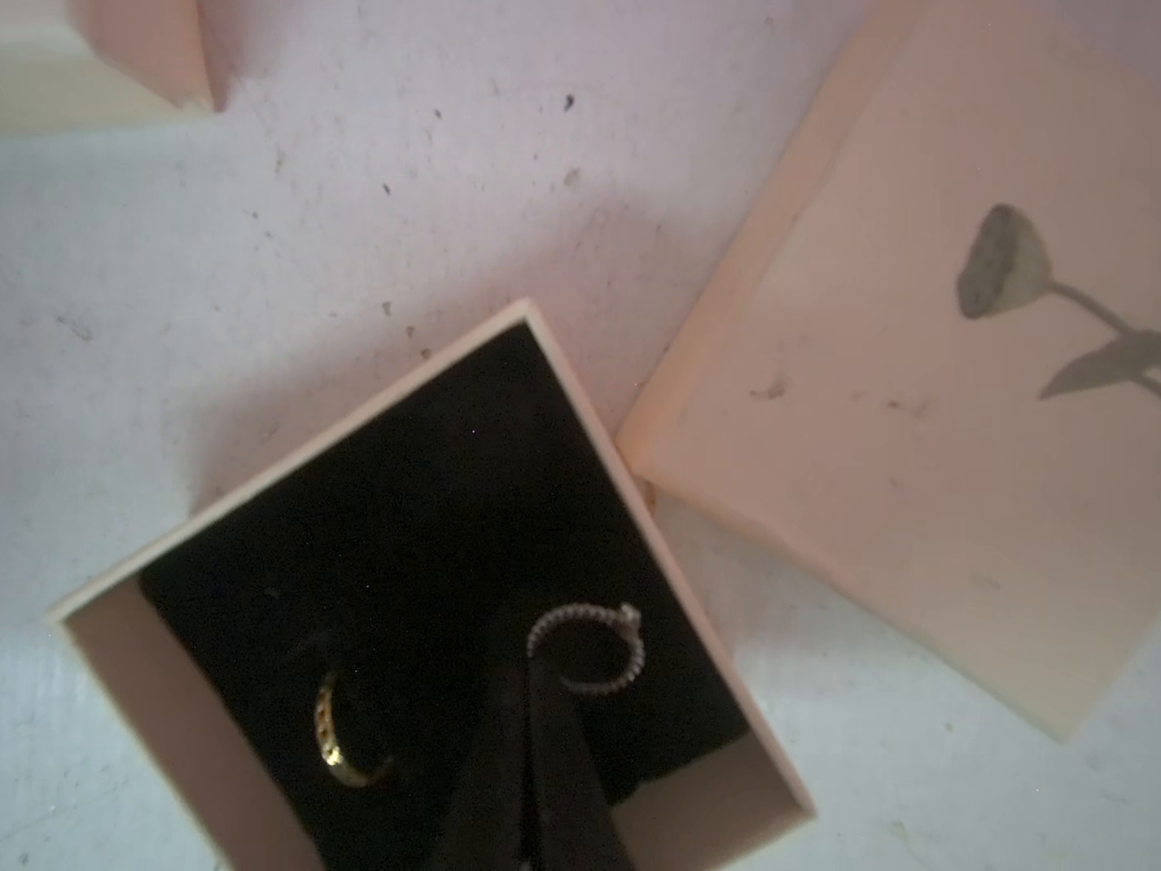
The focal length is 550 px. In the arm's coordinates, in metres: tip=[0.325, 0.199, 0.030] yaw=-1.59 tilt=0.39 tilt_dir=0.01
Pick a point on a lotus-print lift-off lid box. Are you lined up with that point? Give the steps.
Lotus-print lift-off lid box: at (313, 604)
Spot straight below the gripper: (531, 626)
Gap right in the image ≈ -0.040 m
Gap up in the image ≈ 0.012 m
Image right, in the arm's axes = (cos(yaw), sin(yaw)) = (cos(-1.59), sin(-1.59)) = (-0.019, -1.000)
Image up, in the arm's axes = (-sin(yaw), cos(yaw)) = (1.000, -0.019)
Move = gap right * image right + gap up * image up = -0.040 * (-0.019, -1.000) + 0.012 * (1.000, -0.019) = (0.013, 0.040) m
Target = tip + move = (0.325, 0.199) + (0.013, 0.040) = (0.338, 0.239) m
Length of the move = sqrt(0.013^2 + 0.040^2) = 0.042 m
Lined up (within 0.02 m)? 0.042 >= 0.02, so no
